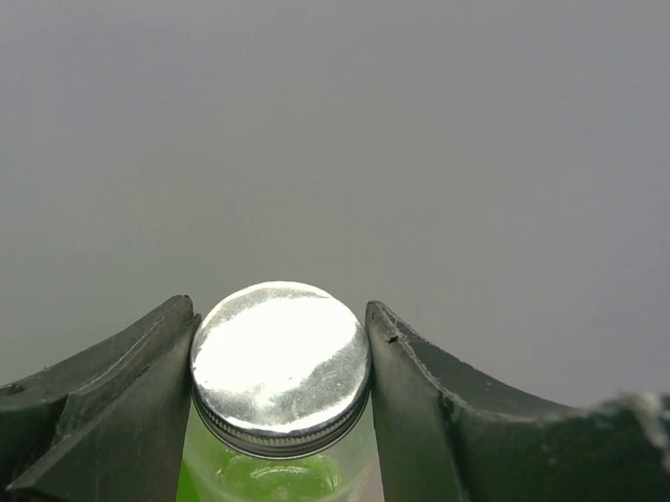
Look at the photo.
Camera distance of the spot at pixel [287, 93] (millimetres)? roughly 516 millimeters
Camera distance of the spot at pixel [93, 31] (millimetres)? roughly 461 millimeters
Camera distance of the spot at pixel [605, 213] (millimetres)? roughly 620 millimeters
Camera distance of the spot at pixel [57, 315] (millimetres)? roughly 570 millimeters
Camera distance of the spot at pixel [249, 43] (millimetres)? roughly 488 millimeters
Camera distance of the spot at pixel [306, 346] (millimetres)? roughly 129 millimeters
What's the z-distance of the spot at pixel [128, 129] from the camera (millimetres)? roughly 503 millimeters
